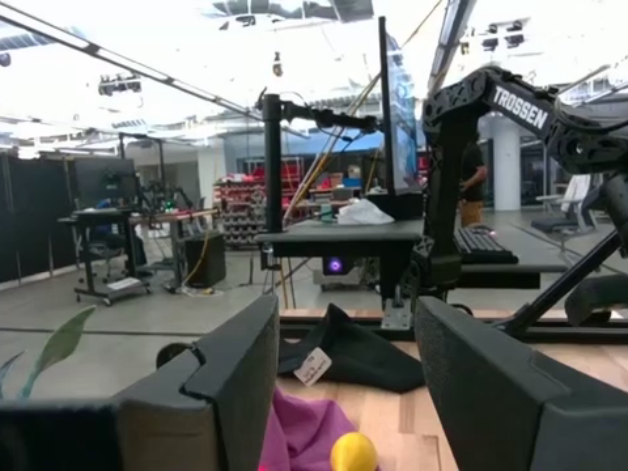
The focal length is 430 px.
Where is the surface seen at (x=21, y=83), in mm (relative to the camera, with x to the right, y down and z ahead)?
(-3396, -1768, 4846)

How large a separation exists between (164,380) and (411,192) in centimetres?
130.3

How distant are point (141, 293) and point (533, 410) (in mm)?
4768

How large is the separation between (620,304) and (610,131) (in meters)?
0.17

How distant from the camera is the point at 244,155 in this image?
541.9 centimetres

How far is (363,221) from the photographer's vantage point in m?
1.32

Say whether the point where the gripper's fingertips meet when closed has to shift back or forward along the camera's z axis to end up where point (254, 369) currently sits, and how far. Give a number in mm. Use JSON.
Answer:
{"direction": "back", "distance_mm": 32}

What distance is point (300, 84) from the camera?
4.96m

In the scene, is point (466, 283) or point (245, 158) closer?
point (466, 283)

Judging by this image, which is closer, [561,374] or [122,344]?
[561,374]

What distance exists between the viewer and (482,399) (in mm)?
73

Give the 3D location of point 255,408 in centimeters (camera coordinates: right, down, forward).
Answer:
(-1.1, 3.3, 8.0)

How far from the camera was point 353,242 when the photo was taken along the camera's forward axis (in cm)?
112.3

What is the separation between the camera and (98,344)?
123.50 inches

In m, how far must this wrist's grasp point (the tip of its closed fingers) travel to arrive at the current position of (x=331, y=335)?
0.60

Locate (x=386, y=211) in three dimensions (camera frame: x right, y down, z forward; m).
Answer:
(0.229, -0.076, 1.346)

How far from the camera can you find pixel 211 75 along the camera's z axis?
4892 millimetres

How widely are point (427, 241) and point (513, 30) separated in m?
5.00

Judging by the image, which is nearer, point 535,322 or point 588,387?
point 588,387

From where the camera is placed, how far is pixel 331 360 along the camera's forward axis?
63.4cm

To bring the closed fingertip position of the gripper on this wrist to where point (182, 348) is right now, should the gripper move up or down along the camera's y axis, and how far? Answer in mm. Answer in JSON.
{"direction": "down", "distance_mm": 165}

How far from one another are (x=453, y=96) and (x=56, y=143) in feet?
18.77

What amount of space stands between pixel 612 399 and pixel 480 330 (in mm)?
27

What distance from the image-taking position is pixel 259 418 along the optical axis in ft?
0.27

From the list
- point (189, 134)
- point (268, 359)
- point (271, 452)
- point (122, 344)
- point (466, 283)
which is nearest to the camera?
point (268, 359)

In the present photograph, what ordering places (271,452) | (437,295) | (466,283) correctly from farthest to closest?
(466,283)
(437,295)
(271,452)

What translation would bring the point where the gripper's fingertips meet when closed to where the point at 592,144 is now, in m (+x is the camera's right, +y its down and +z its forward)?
(0.271, -0.112, 0.317)
